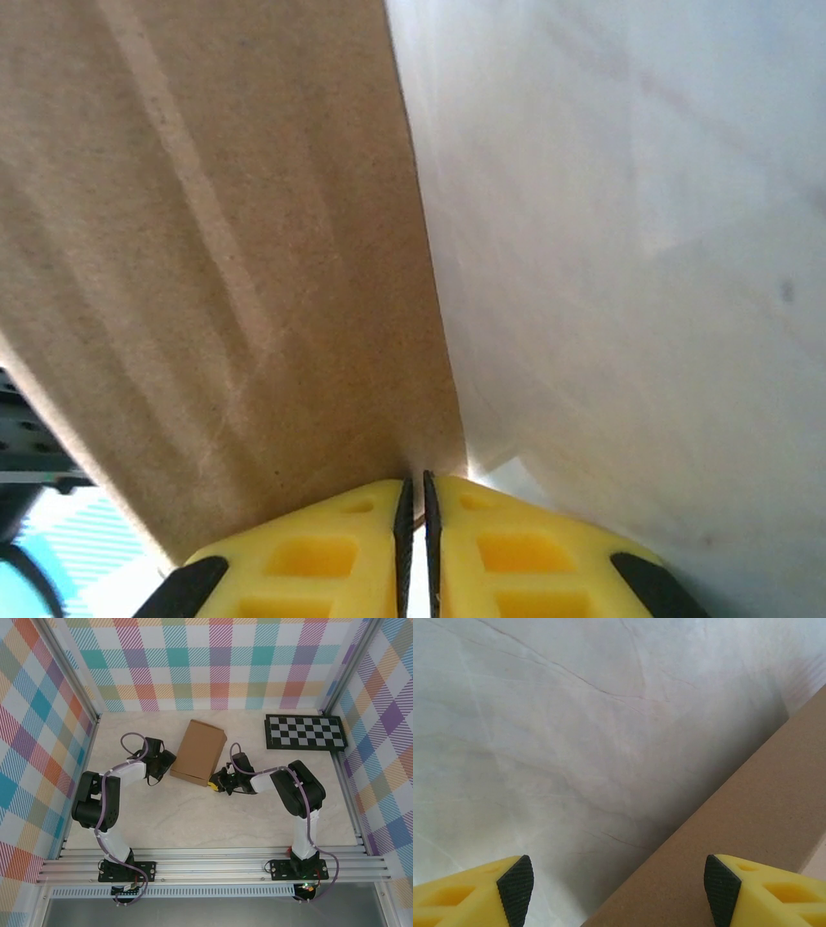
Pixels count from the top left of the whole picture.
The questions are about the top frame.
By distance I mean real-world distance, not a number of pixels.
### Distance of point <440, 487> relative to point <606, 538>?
2.6 centimeters

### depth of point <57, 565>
52.9 centimeters

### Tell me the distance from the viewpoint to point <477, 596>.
5.5 centimeters

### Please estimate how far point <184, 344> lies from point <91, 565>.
61.9 centimeters

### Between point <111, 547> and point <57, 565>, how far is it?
5.2 centimeters

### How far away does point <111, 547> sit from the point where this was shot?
54.3 centimeters

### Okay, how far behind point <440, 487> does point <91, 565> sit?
45.6 centimeters

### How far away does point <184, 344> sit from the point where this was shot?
7.1 centimeters

